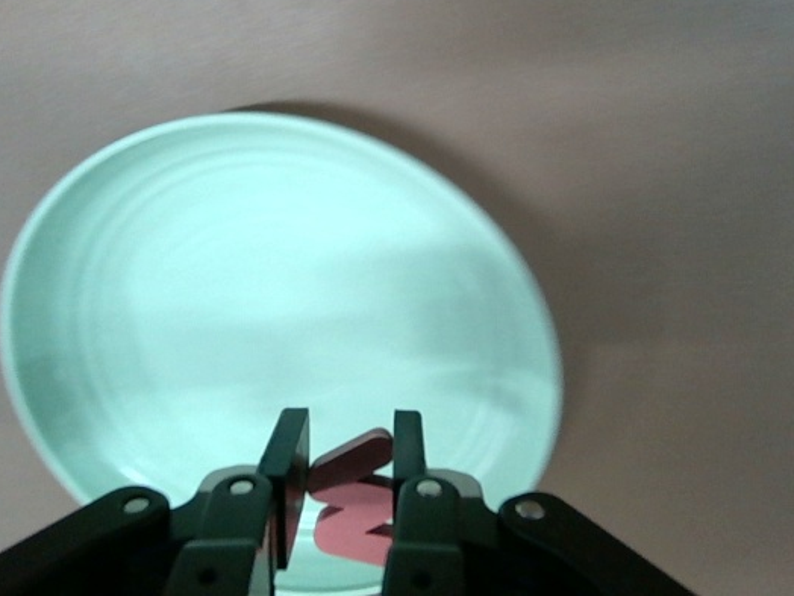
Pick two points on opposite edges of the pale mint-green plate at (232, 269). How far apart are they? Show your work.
True size ~ 18.9 cm
Opposite edges: (0, 307), (546, 310)
Apparent size = sqrt((546 - 0)**2 + (310 - 307)**2) = 546 px
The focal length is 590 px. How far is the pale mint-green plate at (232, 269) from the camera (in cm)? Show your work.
Distance from the camera = focal length * true size / apparent size = 590 * 18.9 / 546 = 20.4 cm
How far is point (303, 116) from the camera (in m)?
0.198
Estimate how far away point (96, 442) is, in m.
0.236
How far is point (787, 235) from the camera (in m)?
0.196
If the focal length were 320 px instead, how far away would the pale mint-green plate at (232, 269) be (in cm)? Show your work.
Distance from the camera = focal length * true size / apparent size = 320 * 18.9 / 546 = 11.1 cm
